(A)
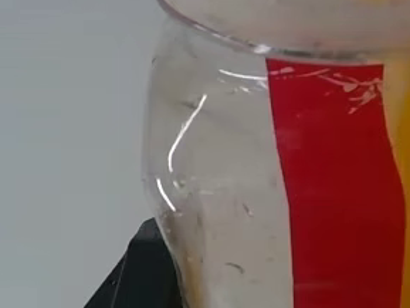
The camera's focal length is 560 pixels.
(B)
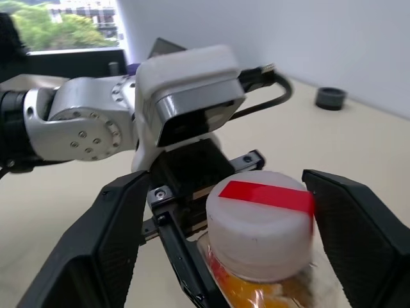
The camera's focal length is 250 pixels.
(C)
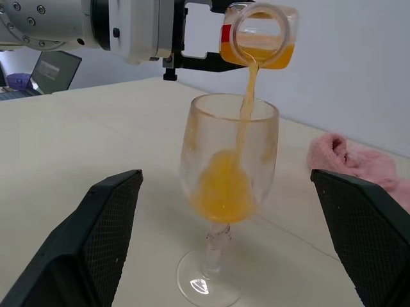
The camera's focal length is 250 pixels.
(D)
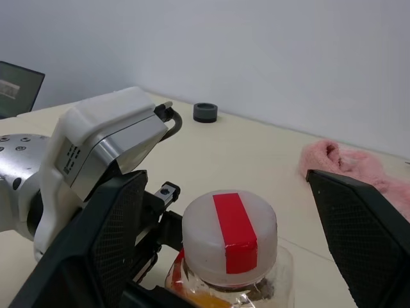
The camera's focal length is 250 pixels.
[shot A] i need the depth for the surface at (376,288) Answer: 6.1 centimeters, roughly.
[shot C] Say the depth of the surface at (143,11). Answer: Estimated at 15.0 centimeters.
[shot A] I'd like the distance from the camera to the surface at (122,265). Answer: Around 7.5 centimeters.
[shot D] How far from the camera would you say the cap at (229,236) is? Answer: 9.4 centimeters, roughly.
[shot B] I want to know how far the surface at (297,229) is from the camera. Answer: Somewhere near 8.8 centimeters.
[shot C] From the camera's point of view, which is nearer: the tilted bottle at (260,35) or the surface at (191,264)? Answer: The tilted bottle at (260,35) is in front.
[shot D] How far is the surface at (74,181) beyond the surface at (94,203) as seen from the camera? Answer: by 4.6 centimeters
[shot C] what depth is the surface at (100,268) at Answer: About 6.4 centimeters from the camera.
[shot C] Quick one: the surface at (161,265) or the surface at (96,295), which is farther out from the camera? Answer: That would be the surface at (161,265).
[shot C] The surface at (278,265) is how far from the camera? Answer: 26.6 centimeters or so.
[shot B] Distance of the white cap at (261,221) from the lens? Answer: Close to 8.9 centimeters.
